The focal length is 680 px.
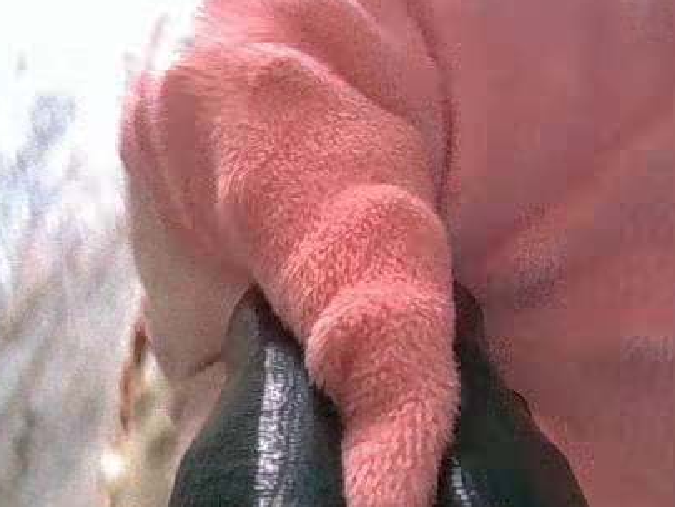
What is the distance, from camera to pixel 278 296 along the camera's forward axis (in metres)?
0.068

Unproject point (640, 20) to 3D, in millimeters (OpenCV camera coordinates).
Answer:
(48, -37, 112)

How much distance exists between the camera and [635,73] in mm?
109

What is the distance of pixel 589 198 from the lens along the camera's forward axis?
0.329ft

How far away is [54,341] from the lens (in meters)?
0.557

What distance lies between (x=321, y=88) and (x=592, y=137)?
4.5cm

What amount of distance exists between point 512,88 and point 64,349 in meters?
0.527

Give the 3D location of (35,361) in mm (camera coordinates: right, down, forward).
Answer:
(-249, 89, 546)

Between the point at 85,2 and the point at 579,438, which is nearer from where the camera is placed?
the point at 579,438

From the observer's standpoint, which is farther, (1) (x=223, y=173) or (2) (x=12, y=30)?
(2) (x=12, y=30)

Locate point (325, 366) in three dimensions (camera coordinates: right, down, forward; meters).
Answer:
(-0.001, 0.010, 0.060)

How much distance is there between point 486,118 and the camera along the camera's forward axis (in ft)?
0.330

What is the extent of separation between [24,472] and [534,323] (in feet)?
1.638

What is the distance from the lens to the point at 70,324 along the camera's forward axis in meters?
0.568

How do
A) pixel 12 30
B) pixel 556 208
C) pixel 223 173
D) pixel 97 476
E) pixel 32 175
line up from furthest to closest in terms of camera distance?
pixel 12 30 > pixel 32 175 > pixel 97 476 > pixel 556 208 > pixel 223 173

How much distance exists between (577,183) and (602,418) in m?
0.034

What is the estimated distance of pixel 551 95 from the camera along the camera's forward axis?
0.104 metres

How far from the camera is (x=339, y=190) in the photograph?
72 mm

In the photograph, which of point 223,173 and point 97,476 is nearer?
point 223,173

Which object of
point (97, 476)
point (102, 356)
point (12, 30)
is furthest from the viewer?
point (12, 30)

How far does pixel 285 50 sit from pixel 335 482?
5.6 cm

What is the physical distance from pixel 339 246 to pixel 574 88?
59 mm

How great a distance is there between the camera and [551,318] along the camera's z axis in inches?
3.74
